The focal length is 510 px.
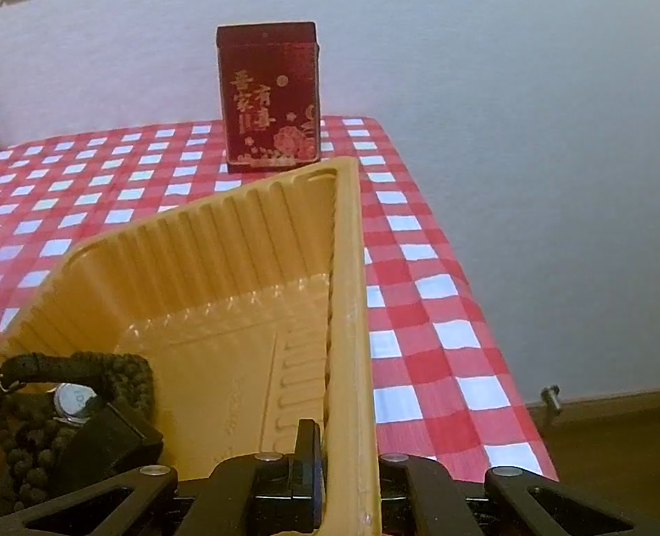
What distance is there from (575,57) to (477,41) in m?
0.177

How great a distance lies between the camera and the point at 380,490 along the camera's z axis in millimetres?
91

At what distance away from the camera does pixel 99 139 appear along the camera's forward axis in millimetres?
711

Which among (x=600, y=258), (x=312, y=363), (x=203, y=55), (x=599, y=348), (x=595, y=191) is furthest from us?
(x=599, y=348)

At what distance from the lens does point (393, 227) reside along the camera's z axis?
18.20 inches

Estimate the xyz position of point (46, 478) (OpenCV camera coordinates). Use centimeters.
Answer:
(-10.5, 7.6, 15.9)

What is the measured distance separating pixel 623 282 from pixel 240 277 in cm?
96.5

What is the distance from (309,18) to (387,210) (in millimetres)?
380

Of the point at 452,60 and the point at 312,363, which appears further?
the point at 452,60

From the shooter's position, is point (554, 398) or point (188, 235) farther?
point (554, 398)

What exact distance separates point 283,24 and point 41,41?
450 mm

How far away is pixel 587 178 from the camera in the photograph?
2.804ft

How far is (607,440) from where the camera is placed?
3.785ft

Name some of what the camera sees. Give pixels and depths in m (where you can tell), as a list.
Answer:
- bench [417,274]: 0.395 m
- dark beaded necklace [131,377]
- black box [106,446]: 0.164 m
- yellow tray [217,245]: 0.294 m

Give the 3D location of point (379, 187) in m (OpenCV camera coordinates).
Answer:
(0.052, -0.084, 0.535)

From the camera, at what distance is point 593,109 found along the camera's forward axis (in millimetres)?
787

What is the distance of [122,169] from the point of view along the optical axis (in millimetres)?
601

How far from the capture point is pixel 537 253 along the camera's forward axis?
0.932 m
